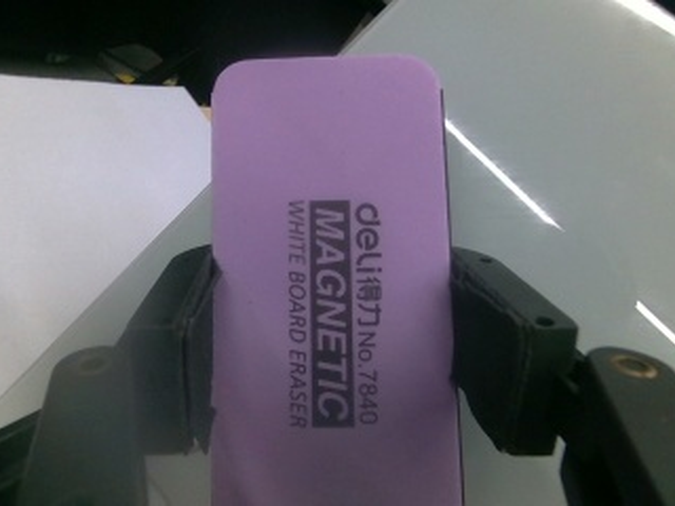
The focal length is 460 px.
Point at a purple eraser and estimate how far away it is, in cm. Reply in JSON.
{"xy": [334, 435], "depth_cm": 7.9}
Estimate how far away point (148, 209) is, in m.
0.37
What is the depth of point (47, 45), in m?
1.32
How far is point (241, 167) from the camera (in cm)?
8.6
